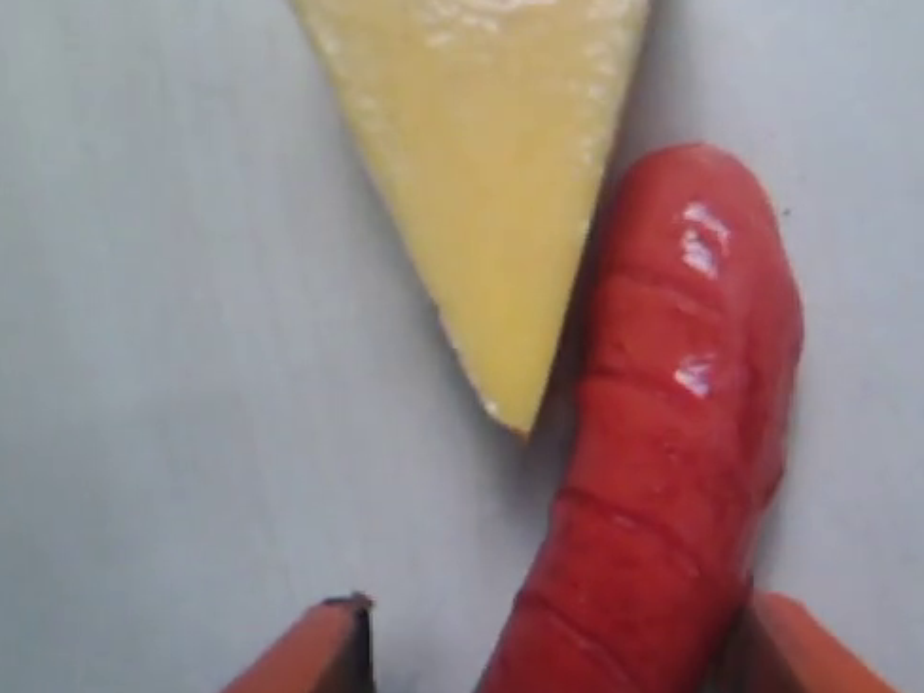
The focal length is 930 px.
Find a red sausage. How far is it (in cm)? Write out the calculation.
Pixel: (652, 510)
Endpoints: (562, 483), (756, 539)
Size in the image = √((756 - 562)² + (539 - 483)²) = 202 px
Physical size ≈ 2.5 cm
Distance = focal length × physical size / size in the image = 930 × 2.5 / 202 = 11.5 cm
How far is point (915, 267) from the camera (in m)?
0.131
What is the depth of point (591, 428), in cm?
11.3
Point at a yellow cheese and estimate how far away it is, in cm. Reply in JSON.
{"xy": [487, 154], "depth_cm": 10.1}
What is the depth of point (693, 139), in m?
0.132
